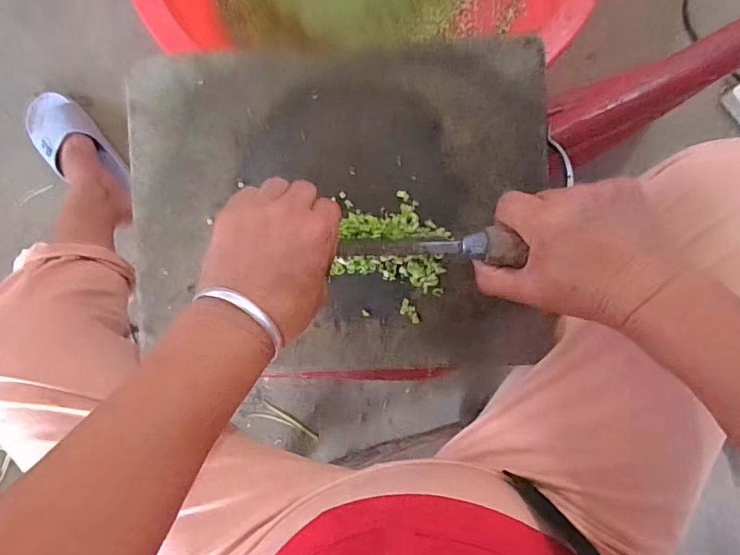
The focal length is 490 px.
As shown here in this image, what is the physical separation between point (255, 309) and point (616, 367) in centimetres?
26.6

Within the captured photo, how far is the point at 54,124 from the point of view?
780mm

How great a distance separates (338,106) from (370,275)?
14.6cm

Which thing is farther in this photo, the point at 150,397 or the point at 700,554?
the point at 700,554

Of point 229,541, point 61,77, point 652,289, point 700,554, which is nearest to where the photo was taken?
point 652,289

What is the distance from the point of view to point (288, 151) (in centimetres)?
41.8

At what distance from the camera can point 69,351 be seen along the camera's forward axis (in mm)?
486

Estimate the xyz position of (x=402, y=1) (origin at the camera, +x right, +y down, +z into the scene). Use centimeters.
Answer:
(5.1, -43.7, 78.6)

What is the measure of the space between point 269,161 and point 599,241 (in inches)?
10.48

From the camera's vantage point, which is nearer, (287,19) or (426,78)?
(426,78)

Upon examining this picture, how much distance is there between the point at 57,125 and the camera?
78.2 centimetres

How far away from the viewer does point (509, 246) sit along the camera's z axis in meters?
0.329

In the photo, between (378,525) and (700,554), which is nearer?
(378,525)

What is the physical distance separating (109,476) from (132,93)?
337mm

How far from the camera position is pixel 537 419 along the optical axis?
15.63 inches

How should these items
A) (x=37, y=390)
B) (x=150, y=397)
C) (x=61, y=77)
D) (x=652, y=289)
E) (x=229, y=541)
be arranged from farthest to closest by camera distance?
(x=61, y=77)
(x=37, y=390)
(x=229, y=541)
(x=652, y=289)
(x=150, y=397)

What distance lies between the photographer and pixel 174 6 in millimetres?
701

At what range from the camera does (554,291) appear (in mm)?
319

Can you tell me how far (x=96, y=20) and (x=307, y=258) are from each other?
2.698 ft

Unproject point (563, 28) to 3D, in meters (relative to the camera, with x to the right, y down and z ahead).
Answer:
(0.253, -0.327, 0.656)

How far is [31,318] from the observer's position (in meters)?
0.468

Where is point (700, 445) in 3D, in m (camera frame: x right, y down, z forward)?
(0.236, 0.120, 0.353)

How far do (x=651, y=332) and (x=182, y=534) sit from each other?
388mm
